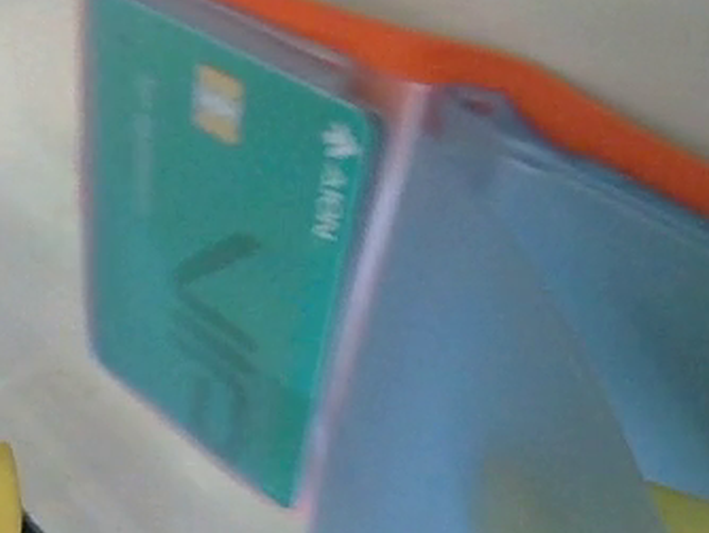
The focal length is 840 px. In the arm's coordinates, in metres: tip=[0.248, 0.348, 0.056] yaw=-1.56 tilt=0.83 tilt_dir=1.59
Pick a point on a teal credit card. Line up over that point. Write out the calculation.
Teal credit card: pixel (230, 164)
Where the gripper would land: (439, 353)
Gap right in the image ≈ -0.036 m
Gap up in the image ≈ 0.017 m
Image right, in the arm's axes = (cos(yaw), sin(yaw)) = (cos(-1.56), sin(-1.56)) = (0.011, -1.000)
Image up, in the arm's axes = (-sin(yaw), cos(yaw)) = (1.000, 0.011)
Move = gap right * image right + gap up * image up = -0.036 * (0.011, -1.000) + 0.017 * (1.000, 0.011) = (0.017, 0.036) m
Goal = tip + move = (0.248, 0.348) + (0.017, 0.036) = (0.265, 0.384) m
Distance to move = sqrt(0.017^2 + 0.036^2) = 0.040 m
Lined up before moving (within 0.02 m)? 0.040 >= 0.02, so no
